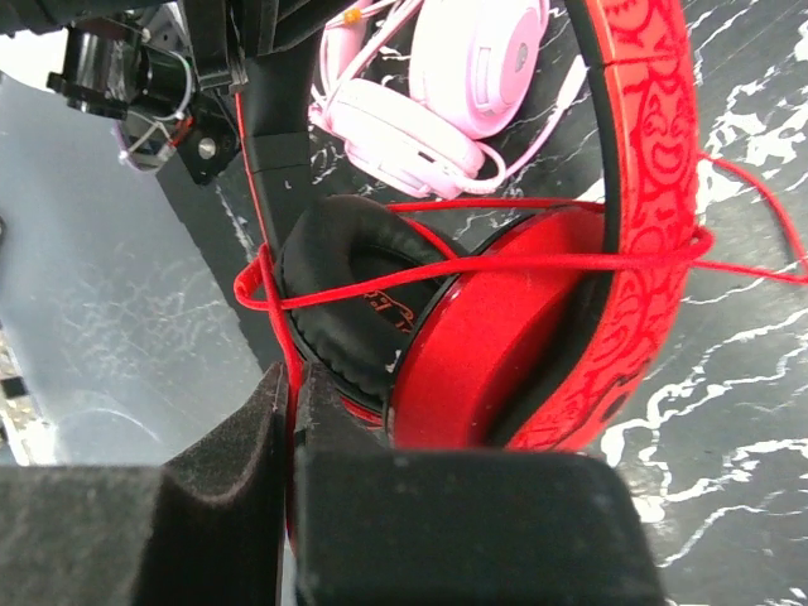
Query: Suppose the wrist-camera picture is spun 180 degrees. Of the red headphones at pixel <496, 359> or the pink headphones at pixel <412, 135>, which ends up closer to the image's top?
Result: the red headphones
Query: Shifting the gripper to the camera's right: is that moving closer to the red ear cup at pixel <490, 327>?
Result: yes
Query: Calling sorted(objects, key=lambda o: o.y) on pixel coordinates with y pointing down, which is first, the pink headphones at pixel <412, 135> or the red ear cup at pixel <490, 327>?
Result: the pink headphones
